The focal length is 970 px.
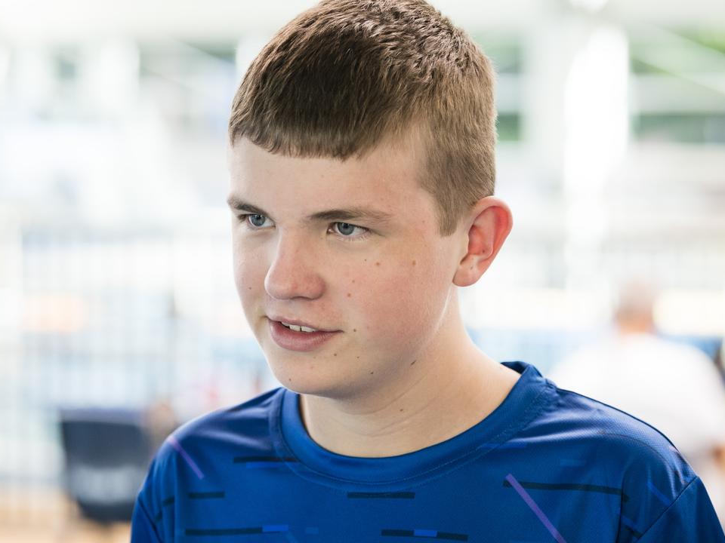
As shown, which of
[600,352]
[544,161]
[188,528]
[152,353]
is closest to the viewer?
[188,528]

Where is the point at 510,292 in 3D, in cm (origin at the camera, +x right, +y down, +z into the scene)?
(74, 11, 488)

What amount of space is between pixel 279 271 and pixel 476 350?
11.8 inches

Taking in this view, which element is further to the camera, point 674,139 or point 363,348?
point 674,139

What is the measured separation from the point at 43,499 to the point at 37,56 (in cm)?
471

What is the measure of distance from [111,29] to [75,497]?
17.6 feet

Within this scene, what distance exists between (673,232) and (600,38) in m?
2.88

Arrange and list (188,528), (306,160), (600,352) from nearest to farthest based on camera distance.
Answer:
(306,160) → (188,528) → (600,352)

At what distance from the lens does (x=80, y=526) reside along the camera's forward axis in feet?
14.9

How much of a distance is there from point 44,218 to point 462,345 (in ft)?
18.3

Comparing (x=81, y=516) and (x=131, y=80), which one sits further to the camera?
(x=131, y=80)

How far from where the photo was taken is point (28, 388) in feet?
17.3

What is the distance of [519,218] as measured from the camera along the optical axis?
6199 millimetres

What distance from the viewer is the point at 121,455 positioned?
12.2 feet

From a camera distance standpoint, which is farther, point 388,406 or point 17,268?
point 17,268

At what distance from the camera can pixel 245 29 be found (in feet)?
25.5

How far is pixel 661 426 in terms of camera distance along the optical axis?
3.07 metres

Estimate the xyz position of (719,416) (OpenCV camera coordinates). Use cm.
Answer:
(116, 47, 316)

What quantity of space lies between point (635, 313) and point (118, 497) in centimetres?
206

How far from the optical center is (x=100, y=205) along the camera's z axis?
8194mm

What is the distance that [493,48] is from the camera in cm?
772

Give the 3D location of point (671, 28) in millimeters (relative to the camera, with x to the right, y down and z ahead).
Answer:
(2306, -1816, 7233)

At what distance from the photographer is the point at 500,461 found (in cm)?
100
